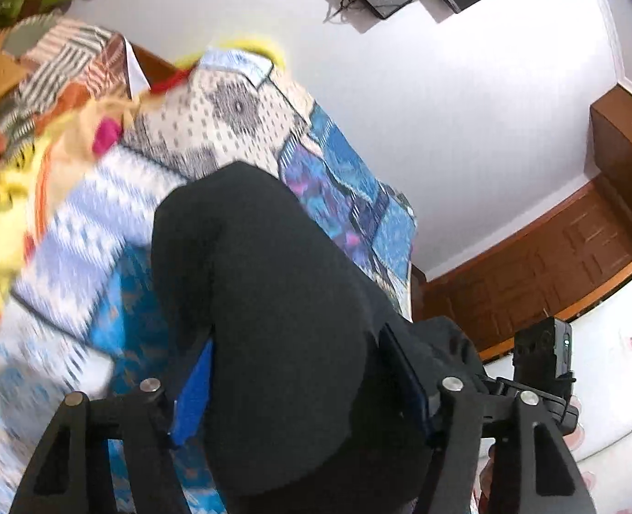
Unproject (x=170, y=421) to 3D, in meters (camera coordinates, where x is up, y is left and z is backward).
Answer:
(-0.043, 0.038, -0.058)

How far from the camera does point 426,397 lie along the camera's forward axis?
67mm

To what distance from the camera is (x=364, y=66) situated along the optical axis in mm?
1050

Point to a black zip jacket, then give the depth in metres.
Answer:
(273,309), 0.101 metres

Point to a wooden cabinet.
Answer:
(577, 254)

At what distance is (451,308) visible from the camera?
6.932 ft

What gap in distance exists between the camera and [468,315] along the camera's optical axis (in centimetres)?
197.1

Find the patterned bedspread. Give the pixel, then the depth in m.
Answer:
(338, 176), 0.600 m

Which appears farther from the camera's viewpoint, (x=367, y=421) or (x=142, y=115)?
(x=142, y=115)

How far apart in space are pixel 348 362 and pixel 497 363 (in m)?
1.49

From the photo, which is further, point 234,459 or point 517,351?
point 517,351

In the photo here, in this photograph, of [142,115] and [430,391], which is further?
[142,115]

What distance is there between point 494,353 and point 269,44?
176.4 cm

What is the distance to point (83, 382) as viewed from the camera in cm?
15.2

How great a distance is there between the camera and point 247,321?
9.9 centimetres

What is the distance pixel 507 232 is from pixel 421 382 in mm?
2465

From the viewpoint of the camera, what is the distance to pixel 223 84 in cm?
34.2

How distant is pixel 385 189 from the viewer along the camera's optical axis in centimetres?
79.6

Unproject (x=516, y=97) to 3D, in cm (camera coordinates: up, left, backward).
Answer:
(88.4, -113.5, -109.8)

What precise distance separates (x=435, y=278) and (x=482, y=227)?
2.057 ft
